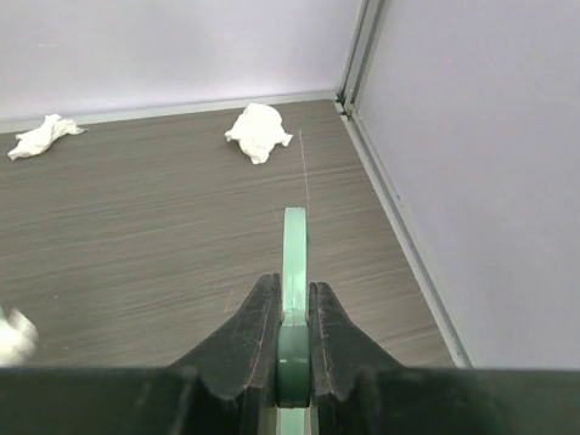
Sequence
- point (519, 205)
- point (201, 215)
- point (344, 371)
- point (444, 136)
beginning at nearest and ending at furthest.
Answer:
point (344, 371), point (519, 205), point (444, 136), point (201, 215)

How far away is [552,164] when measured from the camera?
0.421m

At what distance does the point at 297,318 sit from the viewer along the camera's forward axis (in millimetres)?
109

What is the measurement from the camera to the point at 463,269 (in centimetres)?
57.4

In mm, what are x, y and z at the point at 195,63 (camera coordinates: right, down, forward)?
(-138, -223, 702)

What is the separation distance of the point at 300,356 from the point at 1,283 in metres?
0.543

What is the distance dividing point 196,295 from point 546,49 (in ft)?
1.418

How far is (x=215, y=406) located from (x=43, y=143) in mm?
688

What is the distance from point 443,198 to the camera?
1.953 feet

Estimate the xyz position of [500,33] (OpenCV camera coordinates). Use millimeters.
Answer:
(205, -180, 460)

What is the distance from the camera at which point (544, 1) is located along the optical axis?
404mm

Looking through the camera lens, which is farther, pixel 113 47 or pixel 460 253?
pixel 113 47

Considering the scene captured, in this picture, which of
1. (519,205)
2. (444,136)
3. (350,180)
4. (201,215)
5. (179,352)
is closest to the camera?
(519,205)

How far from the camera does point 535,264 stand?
457 millimetres

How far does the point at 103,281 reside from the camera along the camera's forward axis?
549 millimetres

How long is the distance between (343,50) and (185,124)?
0.894ft

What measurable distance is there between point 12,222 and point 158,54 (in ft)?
0.967

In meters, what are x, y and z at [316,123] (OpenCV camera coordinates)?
(0.042, -0.145, 0.739)

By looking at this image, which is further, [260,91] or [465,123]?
[260,91]

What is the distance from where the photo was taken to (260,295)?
4.83 inches

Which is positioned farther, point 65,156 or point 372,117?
point 372,117

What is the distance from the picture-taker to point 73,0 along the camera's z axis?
0.584m

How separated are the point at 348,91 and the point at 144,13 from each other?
33.7 centimetres
